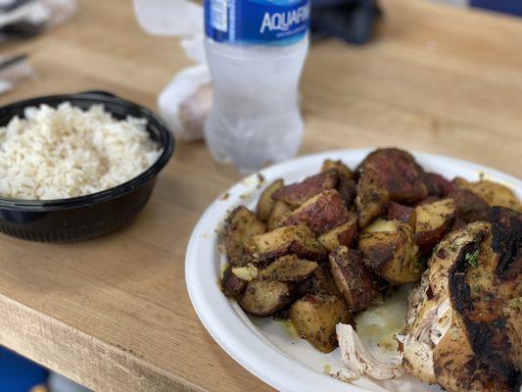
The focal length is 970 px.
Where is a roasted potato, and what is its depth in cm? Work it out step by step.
Location: (287, 243)
Endpoints: (251, 243), (325, 249)
Apparent size = sqrt((325 - 251)^2 + (249 - 243)^2) = 74 px
Actual size ≈ 4.2 cm
Depth = focal length * actual size / apparent size = 970 * 4.2 / 74 = 55.1 cm
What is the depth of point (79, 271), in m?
0.592
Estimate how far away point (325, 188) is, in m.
0.580
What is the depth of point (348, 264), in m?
0.533
